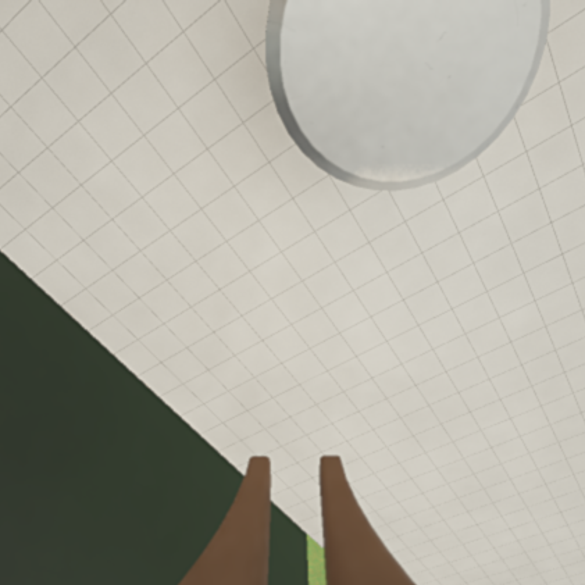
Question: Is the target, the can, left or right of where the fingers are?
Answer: Right

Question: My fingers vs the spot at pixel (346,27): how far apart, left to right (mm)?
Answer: 13 mm right

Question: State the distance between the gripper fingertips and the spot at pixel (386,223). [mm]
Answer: About 181 mm

